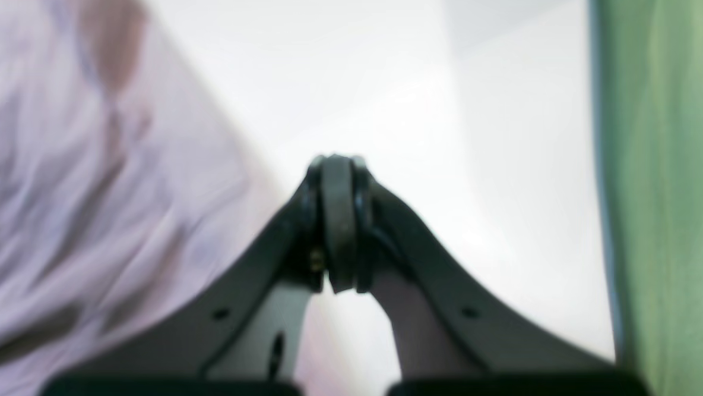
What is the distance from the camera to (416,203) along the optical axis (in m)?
0.21

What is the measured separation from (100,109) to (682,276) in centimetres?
39.9

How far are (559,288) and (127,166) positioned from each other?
28.2 cm

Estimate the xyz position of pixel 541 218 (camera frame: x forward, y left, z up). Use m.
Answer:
(0.219, -0.127, -0.014)

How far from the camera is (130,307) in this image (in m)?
0.18

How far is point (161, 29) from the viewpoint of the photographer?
20.2 centimetres

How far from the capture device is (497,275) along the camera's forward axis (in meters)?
0.21

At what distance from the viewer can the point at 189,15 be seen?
0.674 feet

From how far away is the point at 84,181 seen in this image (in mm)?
187

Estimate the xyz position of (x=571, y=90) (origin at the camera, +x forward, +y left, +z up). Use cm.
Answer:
(23.2, -15.6, 7.6)

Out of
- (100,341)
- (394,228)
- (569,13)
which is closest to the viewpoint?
(394,228)

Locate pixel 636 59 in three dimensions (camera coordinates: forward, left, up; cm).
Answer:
(23.8, -20.8, 10.1)

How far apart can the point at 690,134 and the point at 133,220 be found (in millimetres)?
383

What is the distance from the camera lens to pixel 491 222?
0.21 m

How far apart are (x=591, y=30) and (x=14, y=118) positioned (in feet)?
1.26

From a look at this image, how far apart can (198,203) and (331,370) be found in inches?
5.00

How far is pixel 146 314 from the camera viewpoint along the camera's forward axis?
18.3 centimetres

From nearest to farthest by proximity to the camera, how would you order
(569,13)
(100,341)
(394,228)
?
(394,228), (100,341), (569,13)

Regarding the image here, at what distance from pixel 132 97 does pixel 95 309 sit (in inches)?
4.94

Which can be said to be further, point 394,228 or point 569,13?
point 569,13

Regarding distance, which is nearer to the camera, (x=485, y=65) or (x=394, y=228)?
(x=394, y=228)

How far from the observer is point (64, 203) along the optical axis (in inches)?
7.26

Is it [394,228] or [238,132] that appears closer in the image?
[394,228]
